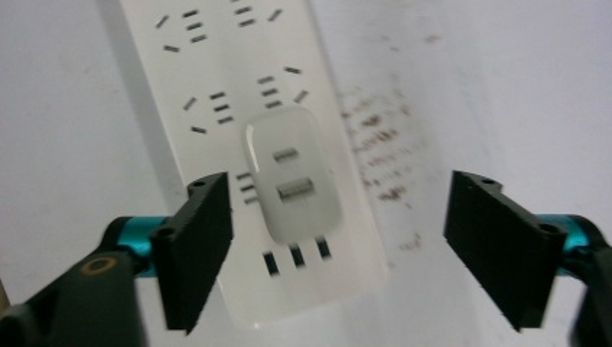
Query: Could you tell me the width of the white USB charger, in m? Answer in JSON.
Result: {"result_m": 0.039}
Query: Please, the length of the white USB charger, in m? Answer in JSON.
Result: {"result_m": 0.065}
